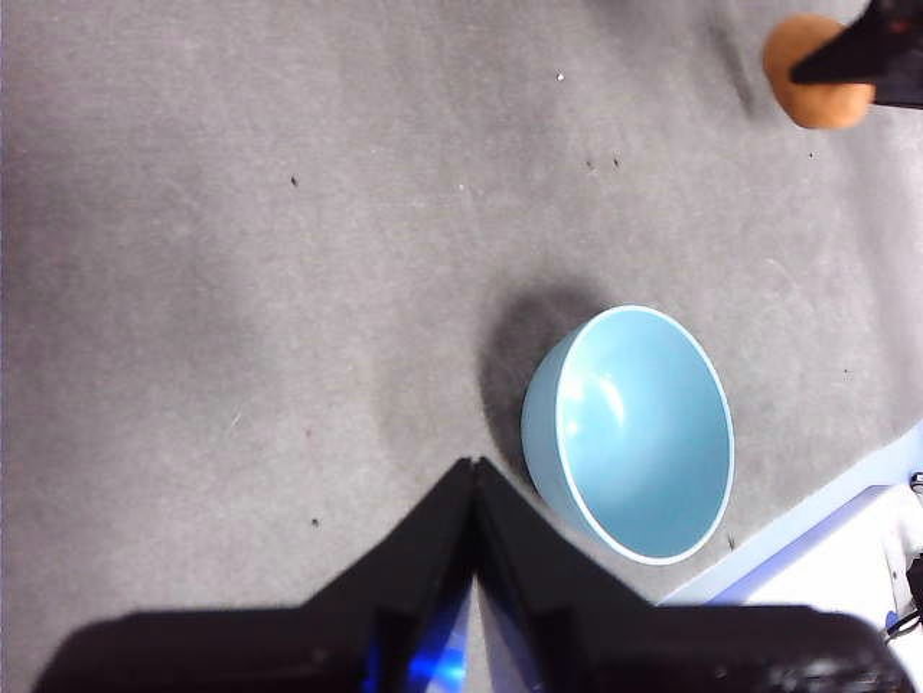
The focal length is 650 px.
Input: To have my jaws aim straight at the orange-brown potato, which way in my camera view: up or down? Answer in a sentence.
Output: Head up to aim at the orange-brown potato.
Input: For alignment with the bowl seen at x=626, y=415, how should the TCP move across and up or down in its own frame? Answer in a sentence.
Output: It's 3.3 in right and 3.6 in down.
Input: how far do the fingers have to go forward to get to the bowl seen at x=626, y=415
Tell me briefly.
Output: About 8.8 in, forward only.
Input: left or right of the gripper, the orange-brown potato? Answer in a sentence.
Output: Pretty sure it's right.
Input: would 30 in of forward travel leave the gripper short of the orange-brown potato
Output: No.
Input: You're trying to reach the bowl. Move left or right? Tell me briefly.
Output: Right, as far as I can tell.
